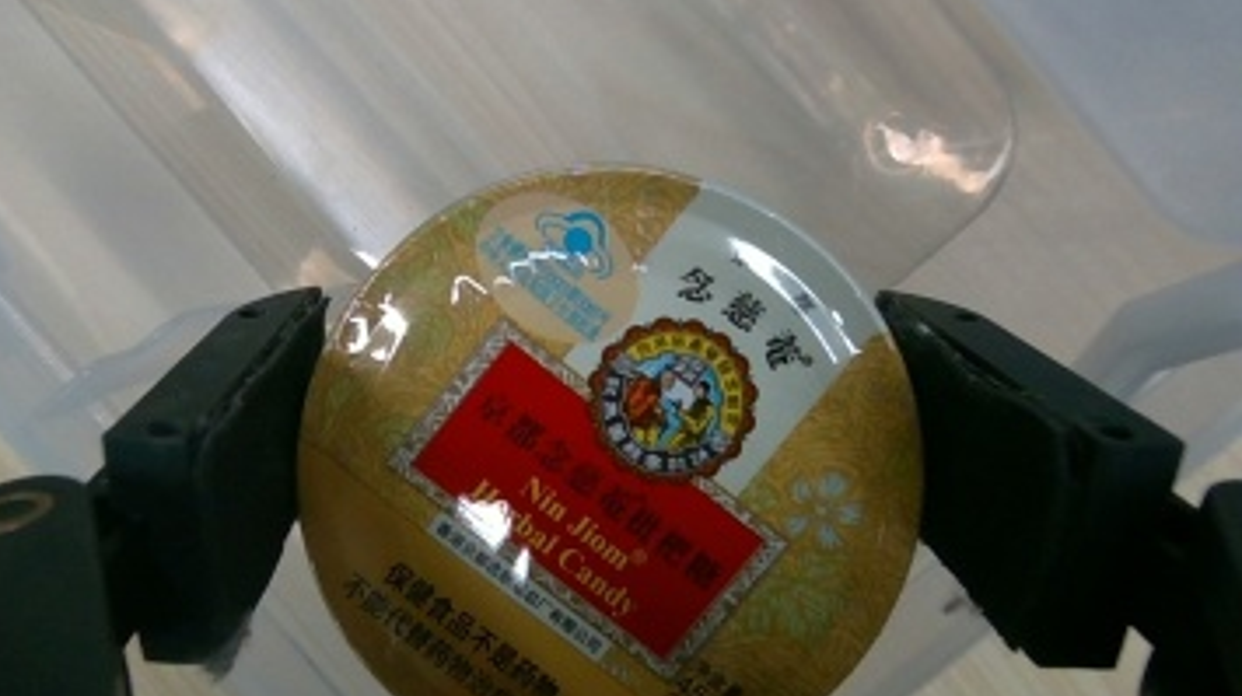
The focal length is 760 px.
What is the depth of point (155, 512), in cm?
6.2
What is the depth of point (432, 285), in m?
0.071
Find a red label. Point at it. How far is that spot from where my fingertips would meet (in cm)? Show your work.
Where the fingertips would meet: at (590, 334), depth: about 11.2 cm
Red label: at (631, 536), depth: about 7.2 cm
Ahead = object depth - fingertip depth = 7.2 - 11.2 = -4.0 cm
Right of the fingertips: about 0.1 cm
Down from the fingertips: about 1.7 cm
Total distance = sqrt(ahead^2 + right^2 + down^2) = sqrt((-4.0)^2 + 0.1^2 + 1.7^2) = 4.3 cm
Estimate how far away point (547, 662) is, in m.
0.073
